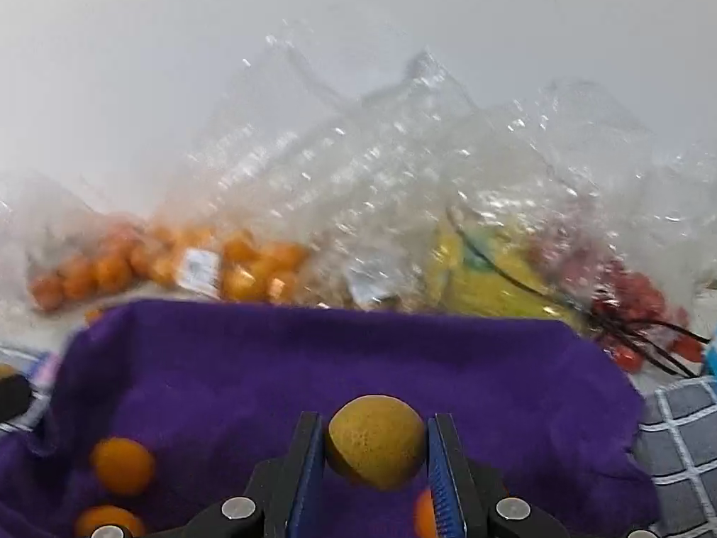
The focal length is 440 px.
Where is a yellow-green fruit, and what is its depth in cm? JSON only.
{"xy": [376, 438], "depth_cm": 10.8}
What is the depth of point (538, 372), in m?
0.262
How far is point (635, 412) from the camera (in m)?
0.224
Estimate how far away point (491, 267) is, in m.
0.319
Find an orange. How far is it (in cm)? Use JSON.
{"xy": [125, 464], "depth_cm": 19.6}
